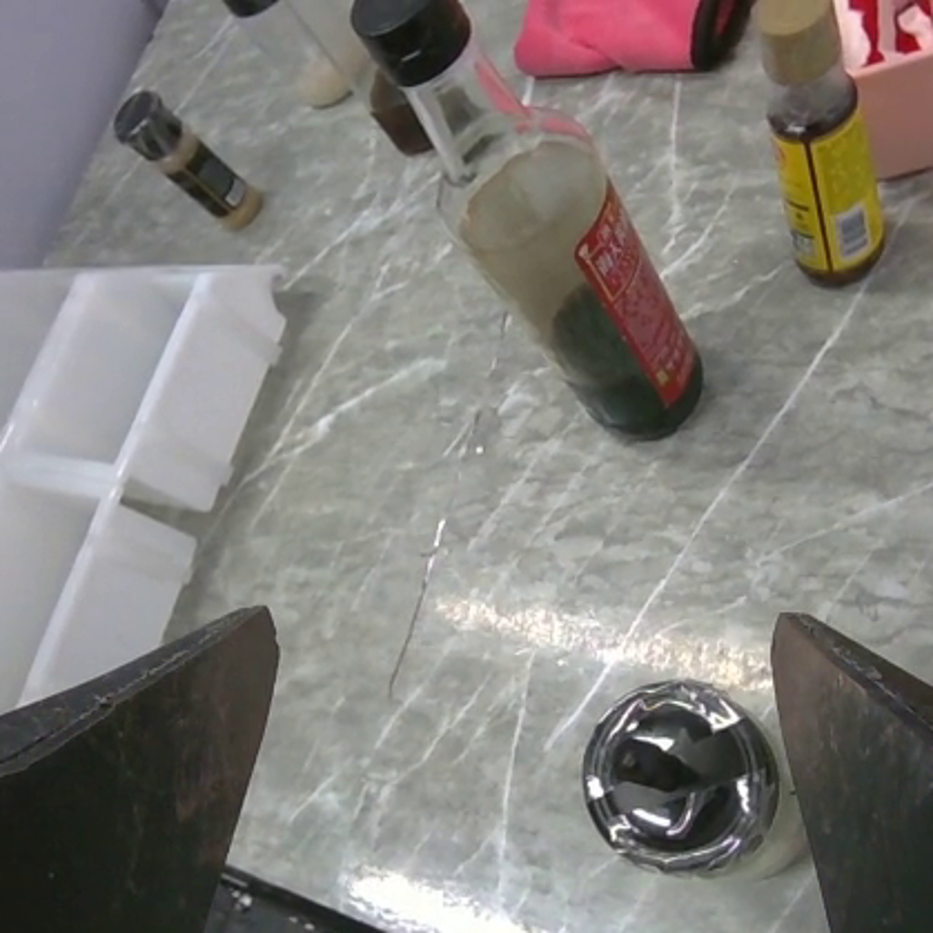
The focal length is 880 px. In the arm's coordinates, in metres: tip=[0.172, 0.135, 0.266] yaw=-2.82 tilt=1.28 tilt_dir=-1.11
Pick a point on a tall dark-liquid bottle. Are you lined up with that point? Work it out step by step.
Tall dark-liquid bottle: pixel (528, 203)
Spot straight below the gripper: (735, 749)
Error right in the picture ≈ -0.046 m
Error up in the picture ≈ 0.184 m
Picture right, in the arm's axes = (cos(yaw), sin(yaw)) = (cos(-2.82), sin(-2.82)) = (-0.949, -0.316)
Picture up, in the arm's axes = (-sin(yaw), cos(yaw)) = (0.316, -0.949)
Move = error right × picture right + error up × picture up = -0.046 × (-0.949, -0.316) + 0.184 × (0.316, -0.949) = (0.102, -0.160) m
Goal = tip + move = (0.172, 0.135) + (0.102, -0.160) = (0.274, -0.025) m
Length of the move = √(0.102² + (-0.160)²) = 0.190 m
Lined up (within 0.02 m)? 0.190 ≥ 0.02, so no
